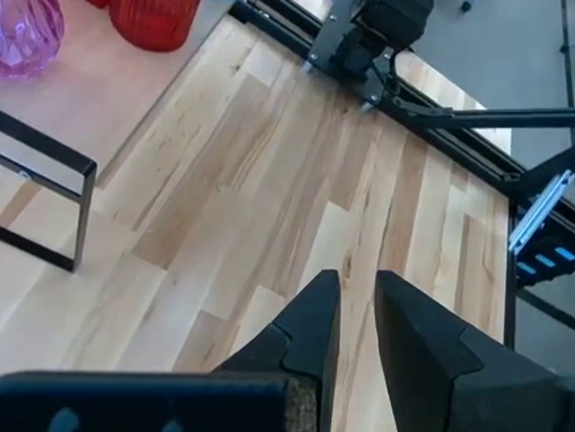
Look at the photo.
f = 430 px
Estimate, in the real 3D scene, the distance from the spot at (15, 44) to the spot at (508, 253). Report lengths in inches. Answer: ~26.6in
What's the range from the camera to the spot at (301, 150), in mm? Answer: ~561mm
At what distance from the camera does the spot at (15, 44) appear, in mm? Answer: ~253mm
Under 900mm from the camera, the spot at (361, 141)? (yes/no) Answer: yes
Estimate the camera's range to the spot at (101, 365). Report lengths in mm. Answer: ~372mm
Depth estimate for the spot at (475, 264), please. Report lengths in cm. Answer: ~61.8cm
